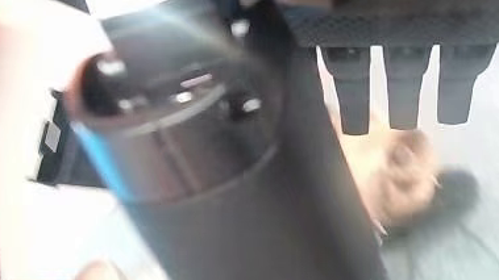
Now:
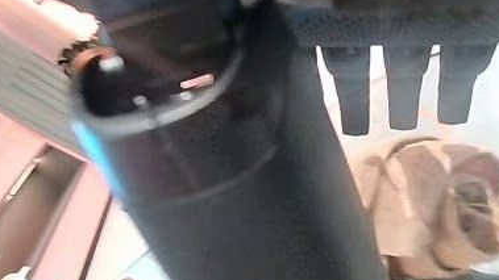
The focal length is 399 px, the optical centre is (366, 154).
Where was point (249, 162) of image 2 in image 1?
on the gripper
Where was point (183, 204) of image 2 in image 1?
on the gripper
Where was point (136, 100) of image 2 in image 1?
on the gripper
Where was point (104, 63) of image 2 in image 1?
on the gripper
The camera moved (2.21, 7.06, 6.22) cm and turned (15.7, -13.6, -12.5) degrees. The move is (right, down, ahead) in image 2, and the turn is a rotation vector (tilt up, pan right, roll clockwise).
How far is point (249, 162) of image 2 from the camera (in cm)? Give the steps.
Same point in image 1: it moves with the camera, so can't triangulate
Depth by eye ≈ 6.6 cm
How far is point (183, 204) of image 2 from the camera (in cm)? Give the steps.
Same point in image 1: it moves with the camera, so can't triangulate
Depth by eye ≈ 6.6 cm
